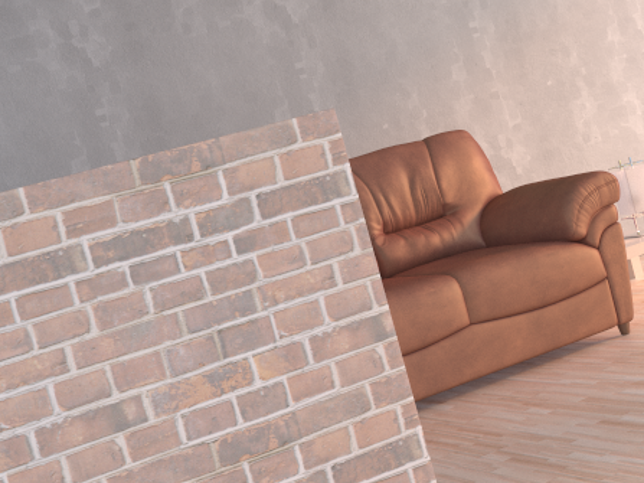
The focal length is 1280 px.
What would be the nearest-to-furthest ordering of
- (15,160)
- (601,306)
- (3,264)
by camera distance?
(3,264) < (601,306) < (15,160)

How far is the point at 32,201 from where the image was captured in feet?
7.19

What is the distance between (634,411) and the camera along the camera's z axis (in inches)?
151

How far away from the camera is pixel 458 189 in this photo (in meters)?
5.53

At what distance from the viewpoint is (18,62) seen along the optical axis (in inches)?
230

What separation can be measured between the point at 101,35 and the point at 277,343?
3.95m

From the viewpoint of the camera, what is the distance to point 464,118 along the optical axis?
6.77 m

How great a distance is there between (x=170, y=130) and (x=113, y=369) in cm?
398

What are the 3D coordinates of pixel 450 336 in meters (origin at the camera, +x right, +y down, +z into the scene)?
(0.47, 0.35, 4.69)

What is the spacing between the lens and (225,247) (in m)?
2.33

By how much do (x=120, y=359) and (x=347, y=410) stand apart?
1.47 ft

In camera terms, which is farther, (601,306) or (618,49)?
(618,49)

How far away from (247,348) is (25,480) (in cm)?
45

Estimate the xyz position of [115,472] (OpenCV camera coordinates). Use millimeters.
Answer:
(-357, 399, 2223)

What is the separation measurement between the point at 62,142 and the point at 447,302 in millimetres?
2177

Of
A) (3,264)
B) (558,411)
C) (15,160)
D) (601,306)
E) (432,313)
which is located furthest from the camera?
(15,160)

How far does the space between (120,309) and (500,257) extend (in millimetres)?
2791

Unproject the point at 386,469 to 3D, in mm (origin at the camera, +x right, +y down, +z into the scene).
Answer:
(123, 433, 2432)

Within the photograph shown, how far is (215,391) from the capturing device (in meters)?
2.30

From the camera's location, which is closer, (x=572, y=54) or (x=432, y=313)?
(x=432, y=313)

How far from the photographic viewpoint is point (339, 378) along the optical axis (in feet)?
7.88

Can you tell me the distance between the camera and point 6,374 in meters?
2.16
